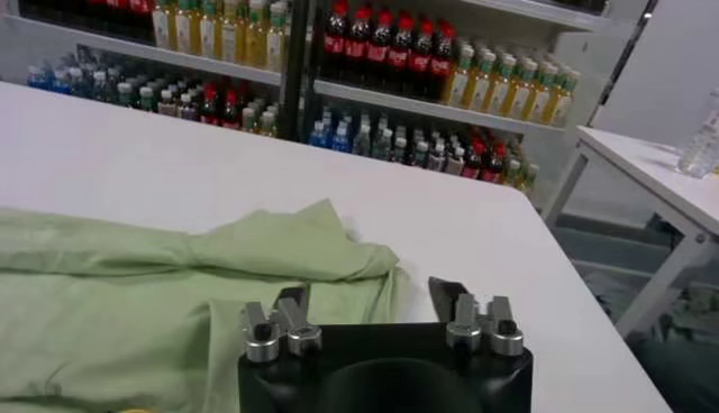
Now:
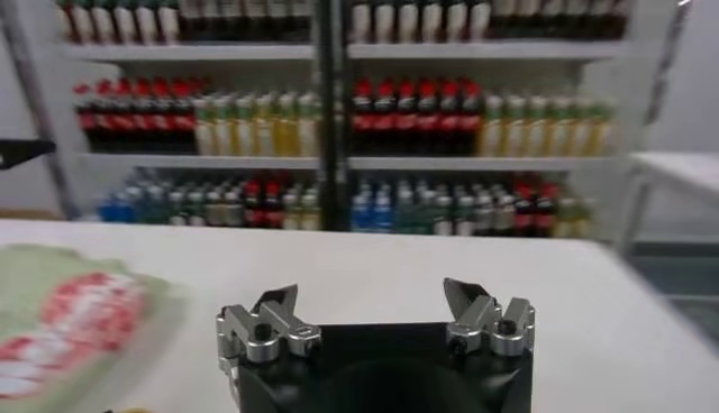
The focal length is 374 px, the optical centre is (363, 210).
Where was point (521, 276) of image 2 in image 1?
[447, 209]
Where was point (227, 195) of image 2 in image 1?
[181, 97]
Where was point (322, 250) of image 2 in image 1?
[268, 157]
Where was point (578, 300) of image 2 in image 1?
[489, 235]
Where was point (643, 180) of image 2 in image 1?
[583, 154]
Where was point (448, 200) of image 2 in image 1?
[406, 142]
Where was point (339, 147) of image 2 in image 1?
[306, 69]
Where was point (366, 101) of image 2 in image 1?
[341, 23]
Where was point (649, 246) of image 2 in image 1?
[577, 219]
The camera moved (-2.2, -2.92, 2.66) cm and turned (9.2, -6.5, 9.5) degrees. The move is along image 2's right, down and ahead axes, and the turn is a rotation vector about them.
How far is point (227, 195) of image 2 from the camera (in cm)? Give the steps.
Match in image 1: (181, 97)
Lens distortion: small
Without the rotation = (181, 97) rotated by (-9.2, 6.5, -9.5) degrees = (225, 189)
Parallax in y = 189 - 195 = -6 px, too small to triangulate
Estimated depth ≈ 137.2 cm
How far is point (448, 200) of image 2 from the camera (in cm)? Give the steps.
Match in image 1: (406, 142)
Lens distortion: small
Without the rotation = (406, 142) rotated by (-9.2, 6.5, -9.5) degrees = (442, 192)
Parallax in y = 192 - 200 = -8 px, too small to triangulate
Estimated depth ≈ 131.3 cm
